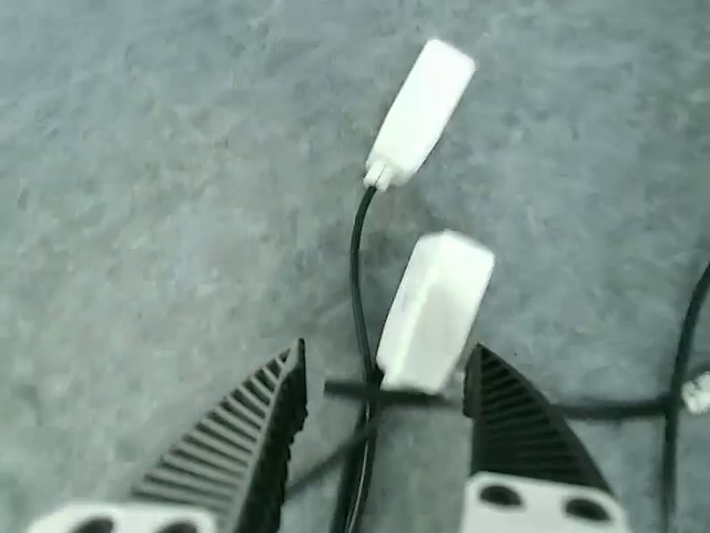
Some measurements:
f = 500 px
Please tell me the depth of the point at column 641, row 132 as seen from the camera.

~18.6 centimetres

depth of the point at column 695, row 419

~17.4 centimetres

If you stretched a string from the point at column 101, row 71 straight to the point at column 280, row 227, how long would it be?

~9.1 centimetres

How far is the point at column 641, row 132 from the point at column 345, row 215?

~11.3 centimetres

